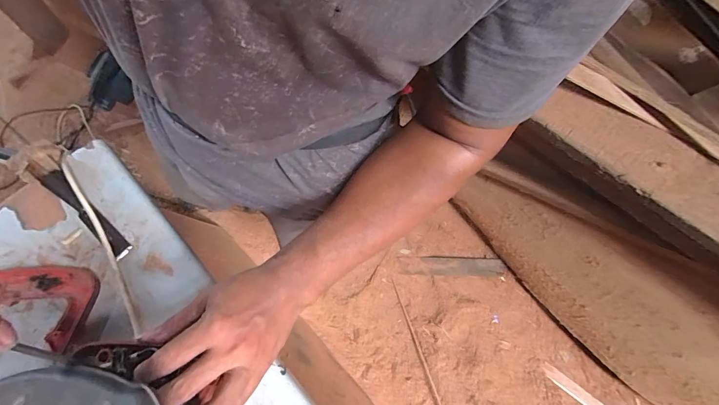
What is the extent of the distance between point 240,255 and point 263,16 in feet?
3.634

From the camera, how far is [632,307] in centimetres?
84.1

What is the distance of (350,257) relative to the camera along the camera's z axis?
14.23 inches

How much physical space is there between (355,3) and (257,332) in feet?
0.895

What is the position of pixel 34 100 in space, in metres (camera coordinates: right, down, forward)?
(-1.256, -0.393, 1.365)

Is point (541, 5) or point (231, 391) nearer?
point (541, 5)

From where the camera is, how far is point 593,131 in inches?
24.45

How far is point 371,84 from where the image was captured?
0.975 feet

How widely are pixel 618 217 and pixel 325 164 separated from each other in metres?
0.673

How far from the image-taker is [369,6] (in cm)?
19.8

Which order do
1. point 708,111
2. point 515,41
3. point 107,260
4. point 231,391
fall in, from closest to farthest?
point 515,41, point 231,391, point 107,260, point 708,111

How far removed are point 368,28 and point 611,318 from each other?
103.4cm

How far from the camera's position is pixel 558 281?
0.987 meters

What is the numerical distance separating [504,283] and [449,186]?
0.975 m

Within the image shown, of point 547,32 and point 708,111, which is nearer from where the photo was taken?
point 547,32

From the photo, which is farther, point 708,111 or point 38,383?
point 708,111

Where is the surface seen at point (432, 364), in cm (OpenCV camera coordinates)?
(22.8, 50.3, 109.7)

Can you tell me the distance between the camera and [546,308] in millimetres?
1096

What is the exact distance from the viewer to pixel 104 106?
135.8 cm

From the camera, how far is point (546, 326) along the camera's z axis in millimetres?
1123

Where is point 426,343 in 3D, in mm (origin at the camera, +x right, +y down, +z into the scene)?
(215, 452, 1131)

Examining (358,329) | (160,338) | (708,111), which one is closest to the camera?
(160,338)

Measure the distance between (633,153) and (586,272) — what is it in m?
0.421
